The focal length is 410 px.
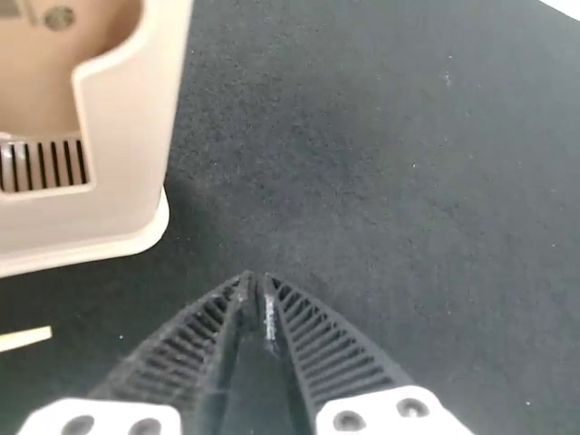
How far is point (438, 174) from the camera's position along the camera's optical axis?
0.719ft

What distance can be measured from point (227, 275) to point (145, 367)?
82 mm

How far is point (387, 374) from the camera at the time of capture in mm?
86

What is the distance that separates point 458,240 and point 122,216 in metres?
0.158

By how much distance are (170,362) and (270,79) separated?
0.514 feet

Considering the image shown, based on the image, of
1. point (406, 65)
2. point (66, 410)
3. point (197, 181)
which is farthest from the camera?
point (406, 65)

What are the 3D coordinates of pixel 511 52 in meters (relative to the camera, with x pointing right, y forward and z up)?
(0.152, 0.277, 0.107)

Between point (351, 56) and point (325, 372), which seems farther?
point (351, 56)

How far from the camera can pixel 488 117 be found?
0.247m

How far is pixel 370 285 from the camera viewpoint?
0.186 m

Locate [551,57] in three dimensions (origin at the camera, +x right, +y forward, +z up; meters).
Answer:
(0.187, 0.288, 0.108)

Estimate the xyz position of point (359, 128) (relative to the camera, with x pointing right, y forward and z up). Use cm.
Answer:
(3.9, 21.5, 4.4)

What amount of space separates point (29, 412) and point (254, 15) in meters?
0.203

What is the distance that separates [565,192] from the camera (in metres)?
0.241

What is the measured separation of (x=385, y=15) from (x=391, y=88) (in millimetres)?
55

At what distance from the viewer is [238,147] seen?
0.191 m

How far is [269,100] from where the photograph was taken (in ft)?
0.671

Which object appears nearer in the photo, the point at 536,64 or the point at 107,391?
the point at 107,391

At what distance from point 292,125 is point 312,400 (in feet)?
0.476

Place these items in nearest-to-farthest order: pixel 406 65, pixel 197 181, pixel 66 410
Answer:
pixel 66 410, pixel 197 181, pixel 406 65

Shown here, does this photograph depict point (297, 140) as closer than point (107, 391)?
No

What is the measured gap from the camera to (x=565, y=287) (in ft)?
0.710

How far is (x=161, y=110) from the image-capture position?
115mm
